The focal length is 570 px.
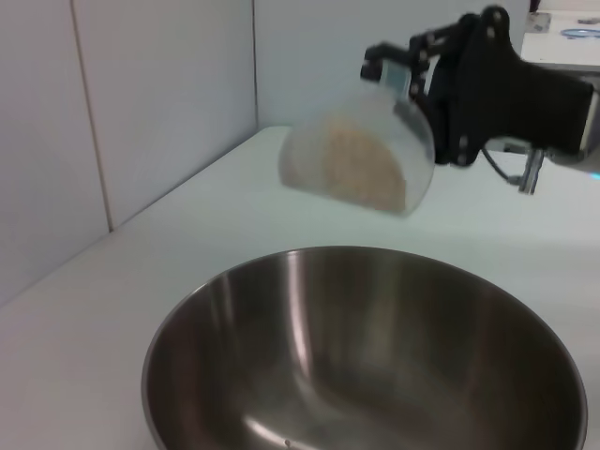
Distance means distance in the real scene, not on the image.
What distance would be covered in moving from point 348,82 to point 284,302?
567 mm

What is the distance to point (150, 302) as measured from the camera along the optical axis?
496mm

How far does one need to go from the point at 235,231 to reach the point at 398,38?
41.6 centimetres

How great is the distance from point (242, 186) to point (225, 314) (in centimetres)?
37.0

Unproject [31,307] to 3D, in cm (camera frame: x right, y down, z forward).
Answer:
(-22.3, 6.9, 49.1)

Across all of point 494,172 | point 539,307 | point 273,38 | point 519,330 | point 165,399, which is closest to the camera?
point 165,399

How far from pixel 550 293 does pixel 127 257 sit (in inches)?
15.43

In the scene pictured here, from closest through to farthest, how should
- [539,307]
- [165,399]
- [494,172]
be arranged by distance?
[165,399]
[539,307]
[494,172]

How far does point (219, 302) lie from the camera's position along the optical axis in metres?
0.36

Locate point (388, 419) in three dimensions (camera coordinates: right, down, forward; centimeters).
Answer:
(6.1, 12.4, 37.1)

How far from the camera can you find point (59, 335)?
18.06 inches

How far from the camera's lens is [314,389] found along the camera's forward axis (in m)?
0.39

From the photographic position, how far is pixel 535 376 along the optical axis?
317 mm

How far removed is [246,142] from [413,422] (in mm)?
577

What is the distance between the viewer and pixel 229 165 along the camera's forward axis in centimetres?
77.8

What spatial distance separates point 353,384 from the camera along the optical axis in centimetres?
39.3

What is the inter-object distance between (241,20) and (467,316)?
23.71 inches

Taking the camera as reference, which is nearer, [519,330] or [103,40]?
[519,330]

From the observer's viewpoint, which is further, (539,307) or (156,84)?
(156,84)

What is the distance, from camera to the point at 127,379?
41.3 cm

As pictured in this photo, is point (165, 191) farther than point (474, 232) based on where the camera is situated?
Yes

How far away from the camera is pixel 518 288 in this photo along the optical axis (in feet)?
1.67

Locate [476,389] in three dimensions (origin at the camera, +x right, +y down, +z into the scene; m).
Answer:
(0.113, 0.100, 0.356)
